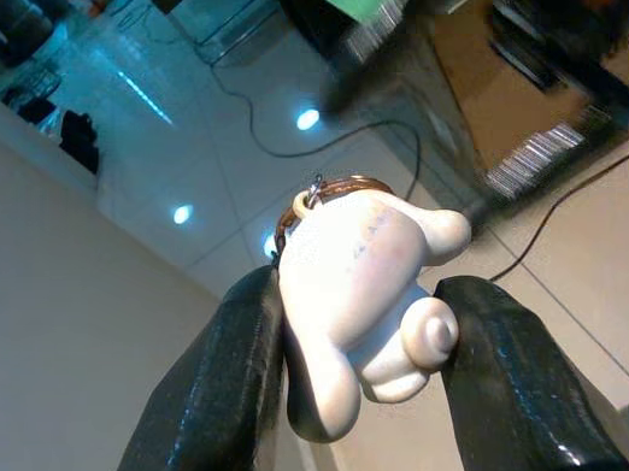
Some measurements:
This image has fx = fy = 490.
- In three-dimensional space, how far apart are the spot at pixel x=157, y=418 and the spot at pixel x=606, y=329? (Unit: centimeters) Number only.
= 95.8
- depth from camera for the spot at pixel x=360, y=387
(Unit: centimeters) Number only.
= 9.1
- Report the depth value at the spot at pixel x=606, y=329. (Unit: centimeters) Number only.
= 84.7
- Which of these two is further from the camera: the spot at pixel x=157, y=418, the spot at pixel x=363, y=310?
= spot at pixel x=363, y=310
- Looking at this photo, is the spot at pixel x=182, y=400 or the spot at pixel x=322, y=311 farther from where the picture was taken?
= spot at pixel x=322, y=311
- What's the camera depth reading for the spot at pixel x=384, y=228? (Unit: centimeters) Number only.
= 8.9
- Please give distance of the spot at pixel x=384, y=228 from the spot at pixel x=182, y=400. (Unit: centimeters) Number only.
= 4.6
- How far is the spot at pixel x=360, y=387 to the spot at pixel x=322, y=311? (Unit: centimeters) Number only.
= 1.9
